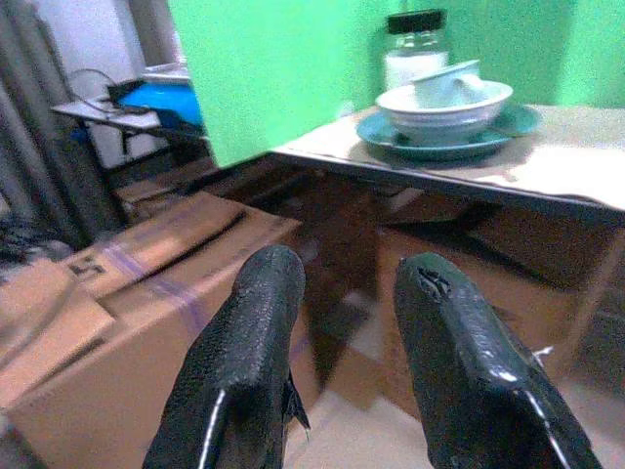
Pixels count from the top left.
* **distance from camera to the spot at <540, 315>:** 56.8 centimeters
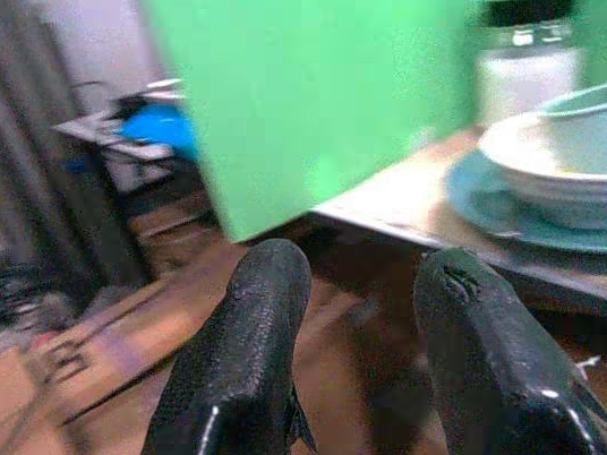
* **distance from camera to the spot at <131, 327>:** 64.8 centimeters
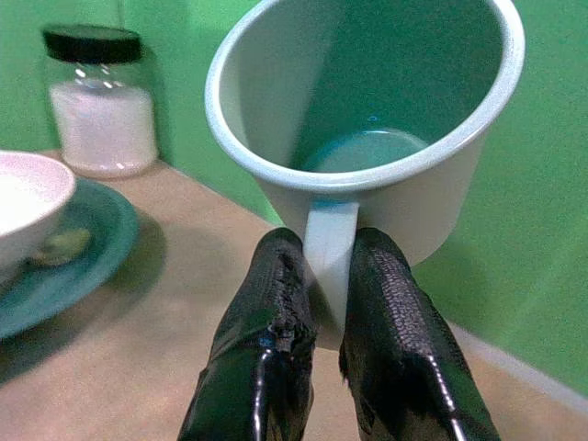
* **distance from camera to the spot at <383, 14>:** 12.0 centimeters
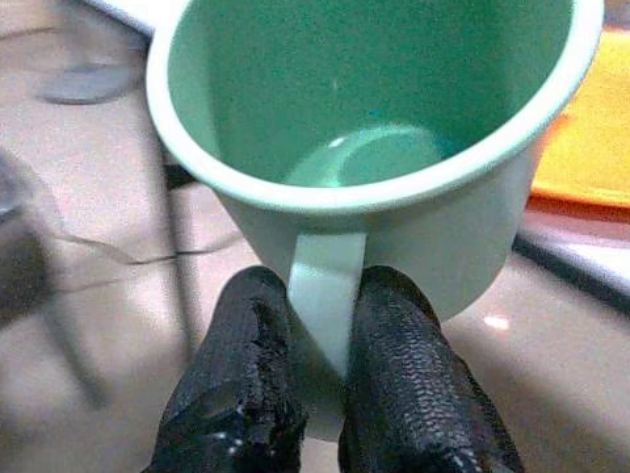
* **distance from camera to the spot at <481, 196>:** 8.5 centimeters
